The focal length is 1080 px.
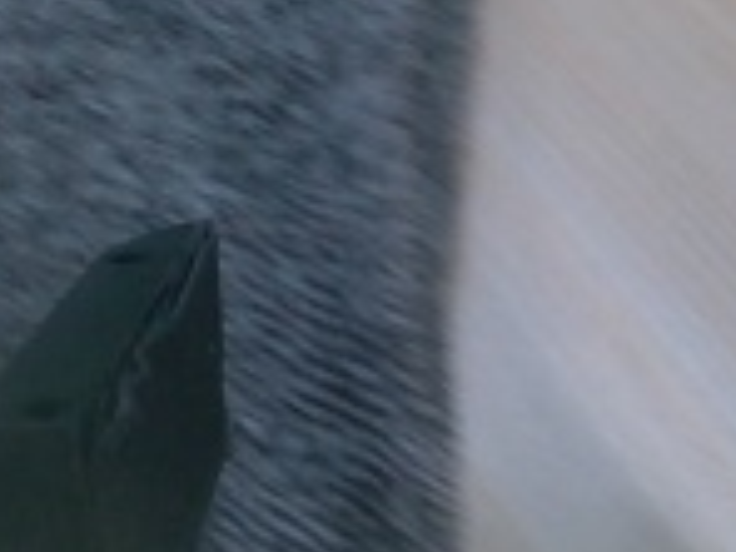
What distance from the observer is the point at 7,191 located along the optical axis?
165mm

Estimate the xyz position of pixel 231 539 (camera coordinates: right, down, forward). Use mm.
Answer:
(-16, 31, 131)

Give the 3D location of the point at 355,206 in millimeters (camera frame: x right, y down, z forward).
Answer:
(-1, -9, 140)

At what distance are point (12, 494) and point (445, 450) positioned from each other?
88 millimetres

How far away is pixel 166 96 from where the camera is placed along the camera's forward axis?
0.543ft

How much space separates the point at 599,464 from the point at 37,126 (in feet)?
0.32

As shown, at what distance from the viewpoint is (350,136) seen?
147 mm

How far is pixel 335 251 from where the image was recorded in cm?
13.7

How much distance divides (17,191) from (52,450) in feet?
0.34

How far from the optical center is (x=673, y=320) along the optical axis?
0.16m

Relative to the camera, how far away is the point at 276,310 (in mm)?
138

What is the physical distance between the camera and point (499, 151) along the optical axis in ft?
0.58

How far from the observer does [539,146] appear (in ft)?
0.58

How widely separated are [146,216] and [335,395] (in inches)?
1.75

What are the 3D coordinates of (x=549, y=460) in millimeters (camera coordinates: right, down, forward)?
(25, 25, 149)

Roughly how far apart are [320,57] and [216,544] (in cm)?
7.3

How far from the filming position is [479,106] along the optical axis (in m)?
0.18
